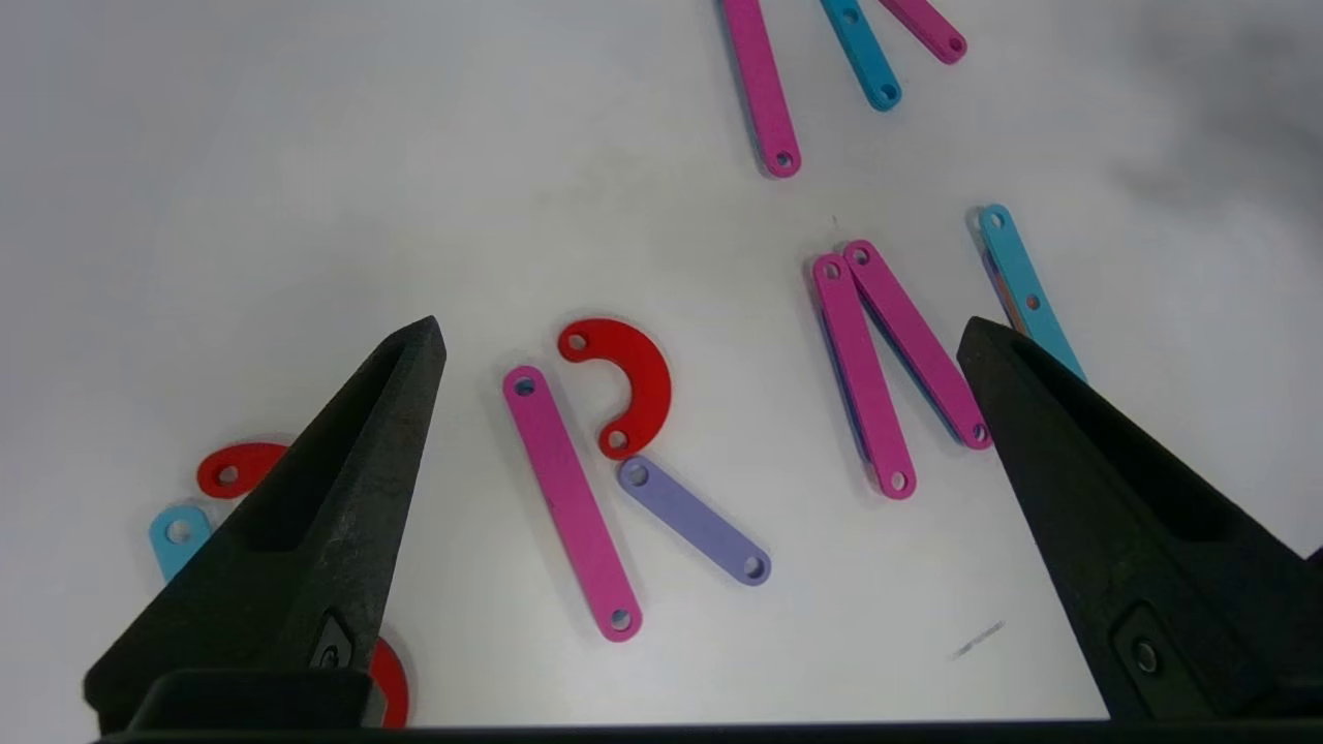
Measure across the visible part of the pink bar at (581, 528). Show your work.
Physical size: about 13.1 cm
Opposite edges: (516, 368), (627, 639)
Size in pixels = sqrt((627 - 516)^2 + (639 - 368)^2) = 293 px
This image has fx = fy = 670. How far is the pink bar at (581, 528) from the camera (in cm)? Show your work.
Depth = focal length * physical size / size in pixels = 670 * 13.1 / 293 = 30.0 cm
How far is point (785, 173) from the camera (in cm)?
35.4
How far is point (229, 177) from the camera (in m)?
0.304
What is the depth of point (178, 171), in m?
0.300
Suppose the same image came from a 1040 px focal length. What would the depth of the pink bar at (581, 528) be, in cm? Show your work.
Depth = focal length * physical size / size in pixels = 1040 * 13.1 / 293 = 46.5 cm
